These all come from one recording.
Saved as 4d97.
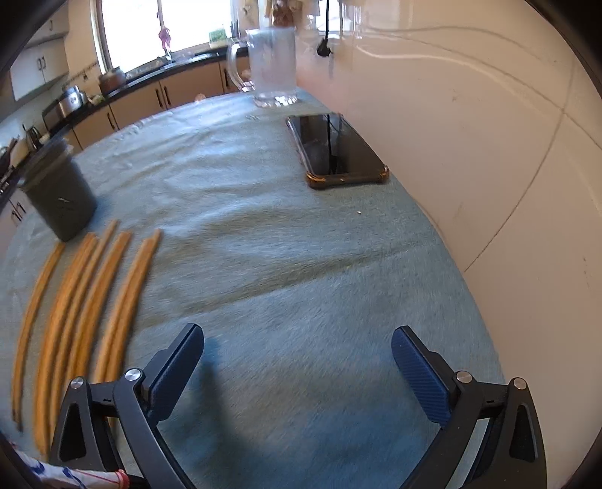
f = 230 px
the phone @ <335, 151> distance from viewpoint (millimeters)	215
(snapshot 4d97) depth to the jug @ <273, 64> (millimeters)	275
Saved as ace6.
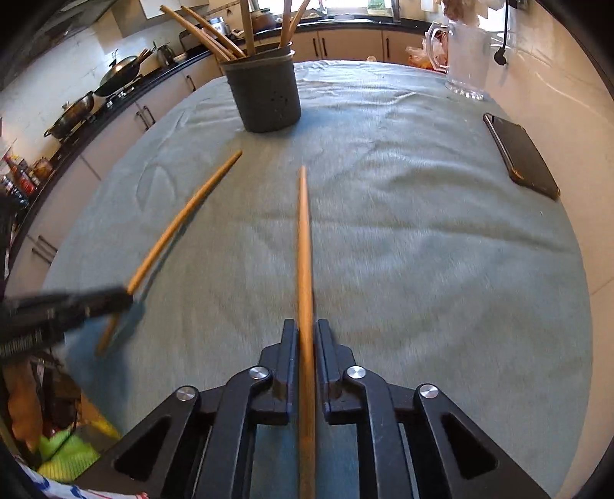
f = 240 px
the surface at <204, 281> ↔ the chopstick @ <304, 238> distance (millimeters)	76
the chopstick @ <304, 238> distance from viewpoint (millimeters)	154
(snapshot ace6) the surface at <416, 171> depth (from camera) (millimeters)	175
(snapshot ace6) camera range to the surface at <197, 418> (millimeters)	58
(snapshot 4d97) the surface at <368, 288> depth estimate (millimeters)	135
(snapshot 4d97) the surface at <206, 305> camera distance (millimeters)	131
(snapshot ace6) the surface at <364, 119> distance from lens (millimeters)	229
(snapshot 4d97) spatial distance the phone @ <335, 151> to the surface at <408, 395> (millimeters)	218
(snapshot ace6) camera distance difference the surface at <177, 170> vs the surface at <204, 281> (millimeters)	83
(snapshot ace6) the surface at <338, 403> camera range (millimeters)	68
